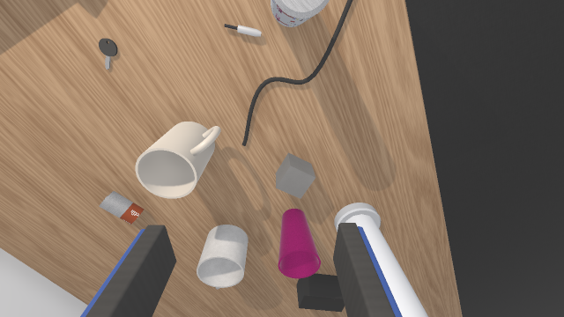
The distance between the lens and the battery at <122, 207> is 40.1 centimeters.
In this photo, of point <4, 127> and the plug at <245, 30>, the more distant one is point <4, 127>.
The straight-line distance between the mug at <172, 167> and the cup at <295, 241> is 22.9 centimeters.
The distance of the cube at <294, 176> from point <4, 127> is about 46.2 centimeters.
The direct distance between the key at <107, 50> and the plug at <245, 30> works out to 19.1 centimeters.
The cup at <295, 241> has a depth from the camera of 36.6 centimeters.
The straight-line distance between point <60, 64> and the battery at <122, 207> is 23.5 centimeters.
